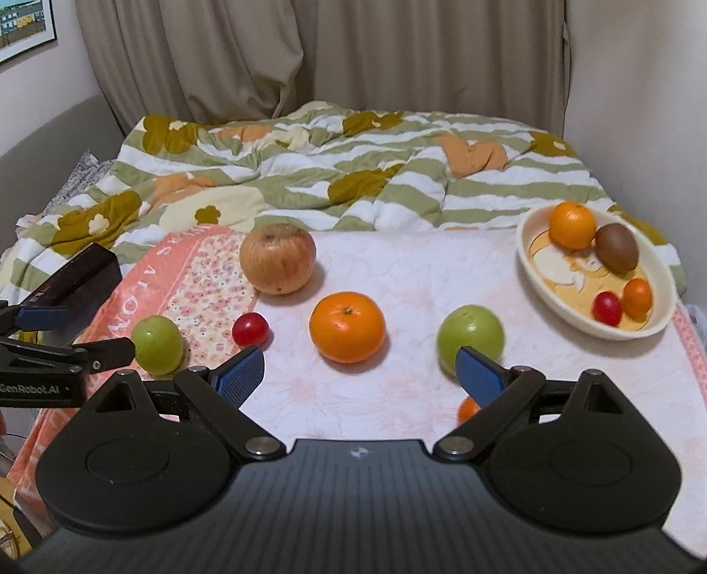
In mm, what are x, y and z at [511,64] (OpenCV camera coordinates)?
(662, -929, 1037)

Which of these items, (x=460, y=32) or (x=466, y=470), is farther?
(x=460, y=32)

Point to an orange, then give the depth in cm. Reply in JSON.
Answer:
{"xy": [347, 327], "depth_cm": 23.7}

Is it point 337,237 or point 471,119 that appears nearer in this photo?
point 337,237

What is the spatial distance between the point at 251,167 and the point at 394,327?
0.80 meters

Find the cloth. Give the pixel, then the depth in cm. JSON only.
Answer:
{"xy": [407, 265], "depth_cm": 32.8}

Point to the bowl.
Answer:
[663,283]

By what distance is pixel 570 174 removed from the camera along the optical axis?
73.5 centimetres

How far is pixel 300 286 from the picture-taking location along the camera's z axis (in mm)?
302

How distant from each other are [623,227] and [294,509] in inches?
15.77

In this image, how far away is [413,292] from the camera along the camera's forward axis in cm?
30.3

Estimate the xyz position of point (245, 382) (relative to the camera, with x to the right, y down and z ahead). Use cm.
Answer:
(-3.8, 3.4, 10.9)

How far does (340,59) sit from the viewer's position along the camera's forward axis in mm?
1106

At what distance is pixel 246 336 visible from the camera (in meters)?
0.26

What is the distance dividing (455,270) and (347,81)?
1217 mm

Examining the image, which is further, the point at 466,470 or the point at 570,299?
the point at 570,299

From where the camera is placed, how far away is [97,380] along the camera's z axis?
24.4 centimetres

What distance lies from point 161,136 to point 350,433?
112.9cm

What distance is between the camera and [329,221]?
71.0 cm

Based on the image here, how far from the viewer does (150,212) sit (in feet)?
2.55
